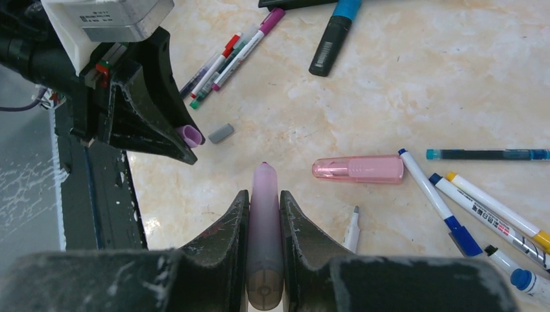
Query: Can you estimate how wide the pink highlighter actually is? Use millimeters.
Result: 25 millimetres
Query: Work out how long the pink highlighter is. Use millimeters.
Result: 85 millimetres
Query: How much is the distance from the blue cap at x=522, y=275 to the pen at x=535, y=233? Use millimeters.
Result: 38 millimetres
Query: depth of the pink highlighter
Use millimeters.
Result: 267 millimetres
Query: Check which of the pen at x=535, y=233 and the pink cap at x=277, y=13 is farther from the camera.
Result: the pink cap
